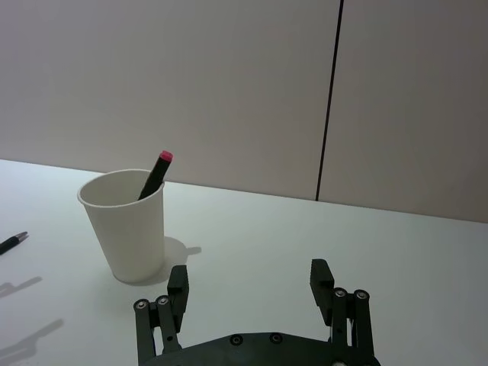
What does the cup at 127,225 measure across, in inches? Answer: I'd estimate 3 inches.
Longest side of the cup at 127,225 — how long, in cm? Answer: Approximately 13 centimetres.
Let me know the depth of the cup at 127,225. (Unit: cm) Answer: 30 centimetres.
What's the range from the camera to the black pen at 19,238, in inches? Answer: 16 inches.
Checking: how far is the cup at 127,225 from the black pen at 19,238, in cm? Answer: It comes to 22 centimetres.
